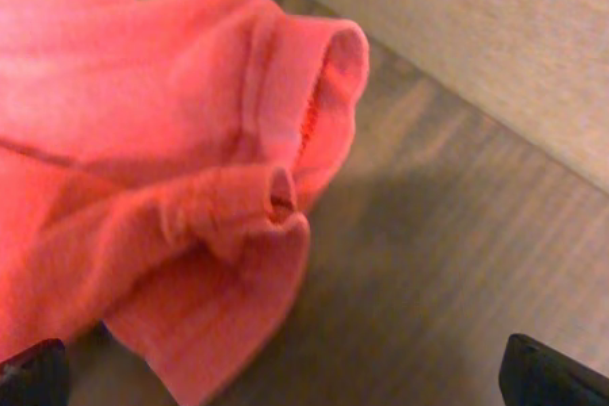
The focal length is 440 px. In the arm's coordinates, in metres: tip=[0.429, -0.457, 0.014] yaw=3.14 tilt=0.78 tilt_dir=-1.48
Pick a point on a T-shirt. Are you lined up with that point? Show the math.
T-shirt: at (84, 203)
Going straight down, the gripper lands at: (288, 374)
Error right in the picture ≈ -0.058 m
Error up in the picture ≈ 0.046 m
Picture right, in the arm's axes = (cos(yaw), sin(yaw)) = (cos(3.14), sin(3.14)) = (-1.000, 0.002)
Picture up, in the arm's axes = (-sin(yaw), cos(yaw)) = (-0.002, -1.000)
Move = error right · picture right + error up · picture up = -0.058 · (-1.000, 0.002) + 0.046 · (-0.002, -1.000) = (0.058, -0.046) m
Goal = tip + move = (0.429, -0.457) + (0.058, -0.046) = (0.487, -0.503) m
Length of the move = √(0.058² + (-0.046)²) = 0.074 m
Lined up (within 0.02 m)? 0.074 ≥ 0.02, so no
